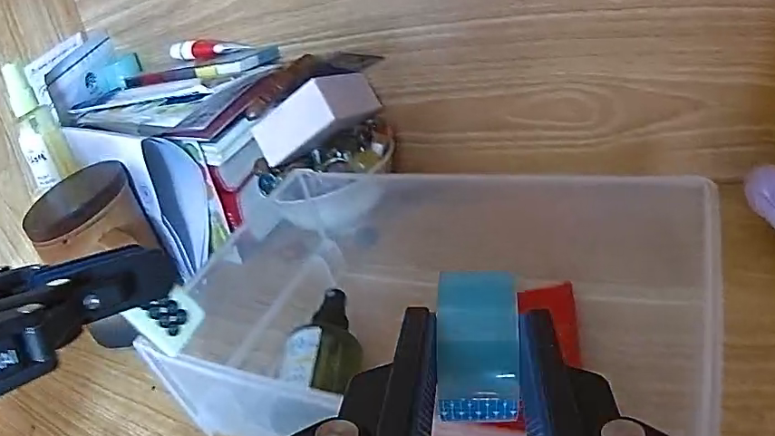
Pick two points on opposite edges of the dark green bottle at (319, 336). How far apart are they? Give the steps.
Actual size ~ 3.7 cm
Edge pixels: (293, 330), (361, 347)
Size in pixels = sqrt((361 - 293)**2 + (347 - 330)**2) = 70 px
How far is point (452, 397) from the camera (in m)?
0.117
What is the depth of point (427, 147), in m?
0.451
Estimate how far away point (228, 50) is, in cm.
44.1
